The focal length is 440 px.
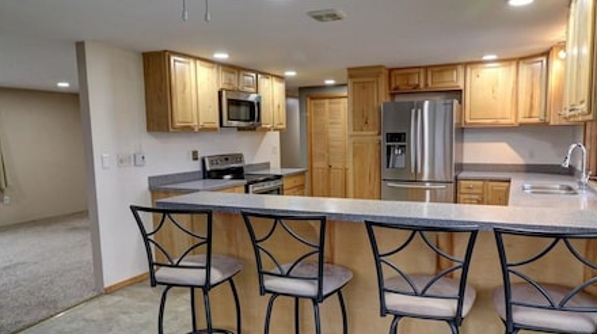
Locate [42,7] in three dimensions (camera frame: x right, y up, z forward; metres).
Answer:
(-1.55, 0.97, 2.92)

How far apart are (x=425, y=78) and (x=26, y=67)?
4511 millimetres

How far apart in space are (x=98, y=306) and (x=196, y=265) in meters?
2.00

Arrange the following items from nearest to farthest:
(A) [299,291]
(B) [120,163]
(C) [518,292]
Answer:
(C) [518,292], (A) [299,291], (B) [120,163]

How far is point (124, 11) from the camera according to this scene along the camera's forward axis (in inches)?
118

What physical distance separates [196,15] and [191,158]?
224 cm

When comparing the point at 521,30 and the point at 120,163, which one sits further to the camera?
the point at 120,163

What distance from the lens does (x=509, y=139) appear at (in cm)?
498

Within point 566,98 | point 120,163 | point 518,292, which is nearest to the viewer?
point 518,292

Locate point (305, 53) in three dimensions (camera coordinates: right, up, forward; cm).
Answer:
(9, 111, 440)

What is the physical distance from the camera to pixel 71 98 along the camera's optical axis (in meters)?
8.25

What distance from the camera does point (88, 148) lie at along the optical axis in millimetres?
3925

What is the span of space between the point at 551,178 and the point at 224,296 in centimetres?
350

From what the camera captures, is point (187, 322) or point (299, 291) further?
point (187, 322)

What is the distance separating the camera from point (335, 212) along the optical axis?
1949 millimetres

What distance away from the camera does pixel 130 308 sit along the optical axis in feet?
11.8

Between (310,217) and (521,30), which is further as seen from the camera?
(521,30)

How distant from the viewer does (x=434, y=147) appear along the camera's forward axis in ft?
15.5

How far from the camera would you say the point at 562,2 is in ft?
8.62

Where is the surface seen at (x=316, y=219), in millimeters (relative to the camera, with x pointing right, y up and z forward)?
(80, -215, 1782)

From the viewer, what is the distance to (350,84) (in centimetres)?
537

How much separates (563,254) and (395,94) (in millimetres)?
3930

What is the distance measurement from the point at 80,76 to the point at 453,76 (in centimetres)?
375
